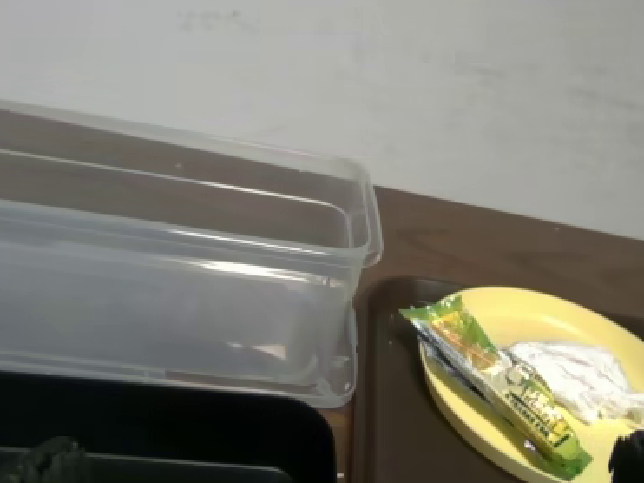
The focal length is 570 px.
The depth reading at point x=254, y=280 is two hundred ninety-five millimetres.
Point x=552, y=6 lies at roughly five hundred fourteen millimetres from the camera.
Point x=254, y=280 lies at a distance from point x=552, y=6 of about four hundred six millimetres.
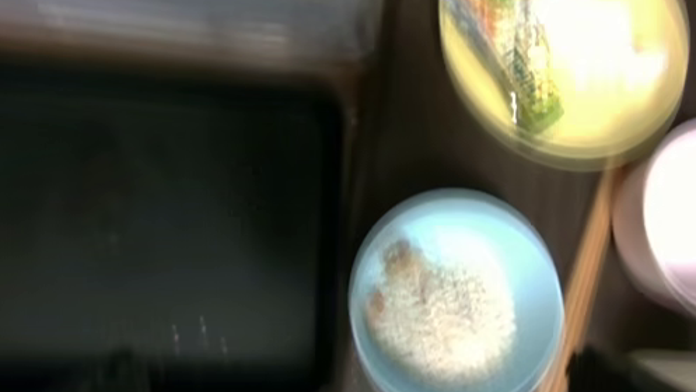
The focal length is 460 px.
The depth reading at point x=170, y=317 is two hundred sixty-nine millimetres.
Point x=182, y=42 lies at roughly two hundred ninety-eight millimetres from the camera.
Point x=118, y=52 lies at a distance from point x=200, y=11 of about fifty-eight millimetres.
